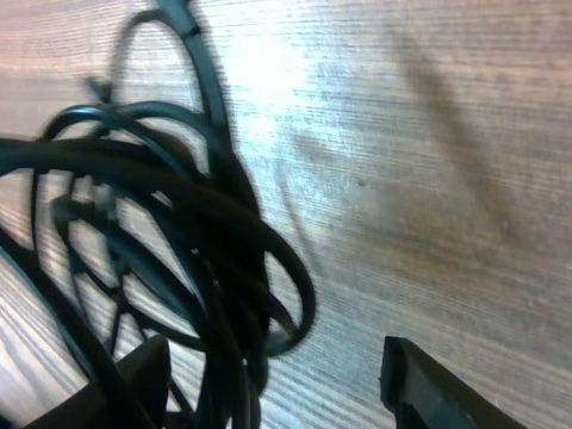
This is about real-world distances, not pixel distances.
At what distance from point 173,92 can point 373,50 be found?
0.120 metres

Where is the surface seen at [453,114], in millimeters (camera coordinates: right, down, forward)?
(61, -36, 141)

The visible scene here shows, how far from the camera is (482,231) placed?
0.137 metres

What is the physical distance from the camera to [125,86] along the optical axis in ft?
0.810

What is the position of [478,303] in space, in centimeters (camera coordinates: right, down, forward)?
(6.8, 3.2, 13.8)

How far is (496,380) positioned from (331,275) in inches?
2.79

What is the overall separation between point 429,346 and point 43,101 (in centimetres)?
32.8

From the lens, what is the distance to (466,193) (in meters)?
0.139

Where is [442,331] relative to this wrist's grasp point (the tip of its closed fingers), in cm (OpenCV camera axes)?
(5.9, 0.9, 4.9)

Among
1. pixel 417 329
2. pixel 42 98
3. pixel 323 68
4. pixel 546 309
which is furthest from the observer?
pixel 42 98

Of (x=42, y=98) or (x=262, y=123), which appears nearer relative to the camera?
(x=262, y=123)

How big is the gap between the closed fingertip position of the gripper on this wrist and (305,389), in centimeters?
9.4

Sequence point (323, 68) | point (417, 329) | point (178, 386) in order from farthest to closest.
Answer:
point (178, 386) > point (323, 68) > point (417, 329)

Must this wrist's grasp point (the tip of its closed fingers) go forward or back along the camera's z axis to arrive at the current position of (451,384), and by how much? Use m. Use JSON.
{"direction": "back", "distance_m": 0.026}

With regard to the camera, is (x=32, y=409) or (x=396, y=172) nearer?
(x=396, y=172)

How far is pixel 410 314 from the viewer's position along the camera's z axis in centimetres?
15.1

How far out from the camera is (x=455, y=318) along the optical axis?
14.2 cm

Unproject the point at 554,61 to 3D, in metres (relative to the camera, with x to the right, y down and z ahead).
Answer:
(0.087, -0.050, 0.125)

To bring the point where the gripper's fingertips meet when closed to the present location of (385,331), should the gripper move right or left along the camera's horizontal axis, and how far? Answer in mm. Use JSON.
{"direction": "right", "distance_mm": 41}

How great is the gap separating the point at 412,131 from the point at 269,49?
82 mm

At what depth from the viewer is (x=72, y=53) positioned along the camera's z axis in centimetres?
28.2

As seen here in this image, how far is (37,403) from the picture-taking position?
318 mm

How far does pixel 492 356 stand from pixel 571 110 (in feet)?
0.282

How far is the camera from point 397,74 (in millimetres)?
152

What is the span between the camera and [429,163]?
0.480 feet

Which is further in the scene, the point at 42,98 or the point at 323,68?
the point at 42,98
